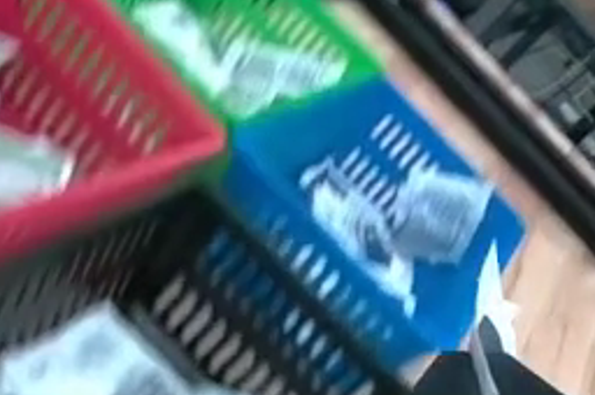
Input: A list sorted from nearest to farthest from the camera puts the white packet @ (x=91, y=379) before the small packet @ (x=442, y=198). Is that order wrong or correct?
(a) wrong
(b) correct
Output: b
Input: Were the white packet @ (x=91, y=379) swapped with the small packet @ (x=442, y=198), would the white packet @ (x=91, y=379) move toward the left side of the frame?
(a) yes
(b) no
Output: b
Input: Which statement about distance from the camera is true: the small packet @ (x=442, y=198) is nearer or the white packet @ (x=91, y=379) is nearer?
(a) the small packet is nearer
(b) the white packet is nearer
Output: b
Input: Pushing it away from the image centre, which direction does the small packet @ (x=442, y=198) go: right or left?
(a) right
(b) left
Output: a
Input: If you pan a magnifier downward starting at the photo's top edge, which of the white packet @ (x=91, y=379) or the small packet @ (x=442, y=198) does it pass over first?
(a) the white packet
(b) the small packet
Output: b
